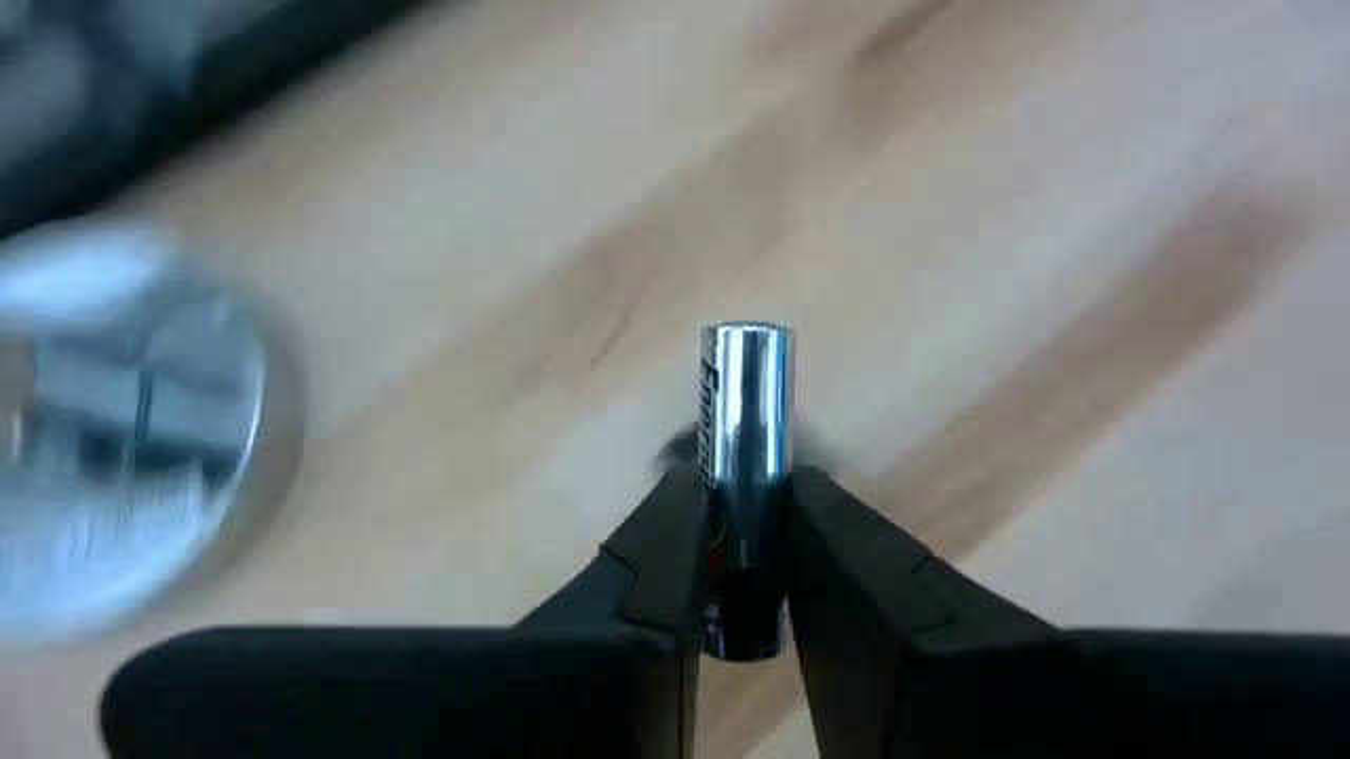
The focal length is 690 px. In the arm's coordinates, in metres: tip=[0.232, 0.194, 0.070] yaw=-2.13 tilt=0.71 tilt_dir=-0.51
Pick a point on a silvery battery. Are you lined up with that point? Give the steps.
Silvery battery: pixel (743, 412)
Going straight down, the gripper lands at: (744, 505)
Offset right in the image ≈ -0.001 m
Offset up in the image ≈ 0.010 m
Image right, in the arm's axes = (cos(yaw), sin(yaw)) = (cos(-2.13), sin(-2.13)) = (-0.531, -0.848)
Image up, in the arm's axes = (-sin(yaw), cos(yaw)) = (0.848, -0.531)
Move = offset right × image right + offset up × image up = -0.001 × (-0.531, -0.848) + 0.010 × (0.848, -0.531) = (0.009, -0.004) m
Goal = tip + move = (0.232, 0.194) + (0.009, -0.004) = (0.241, 0.190) m
Distance to move = √(0.009² + (-0.004)²) = 0.010 m
Lined up (within 0.02 m)? 0.010 < 0.02, so yes
